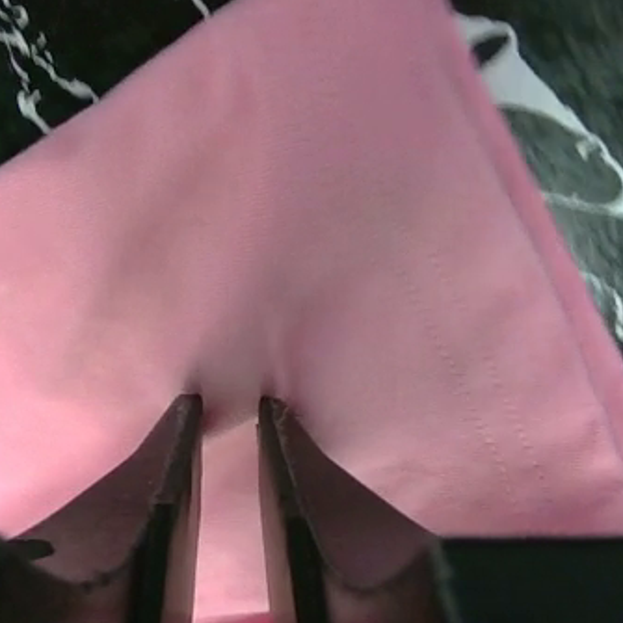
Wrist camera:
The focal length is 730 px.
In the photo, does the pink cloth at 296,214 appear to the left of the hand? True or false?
False
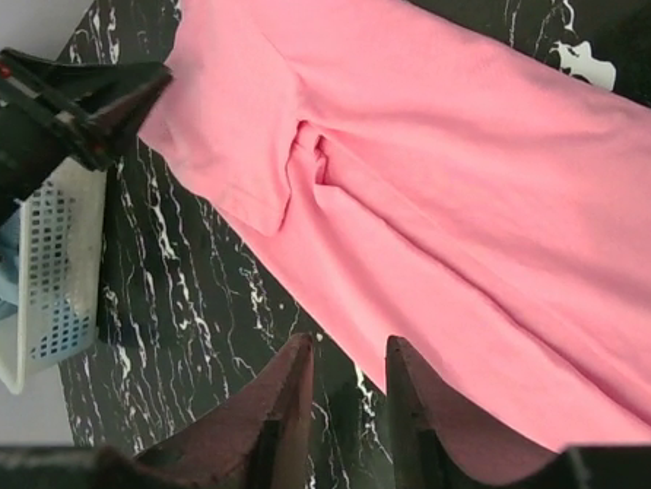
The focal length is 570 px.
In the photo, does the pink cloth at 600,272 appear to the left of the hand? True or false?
False
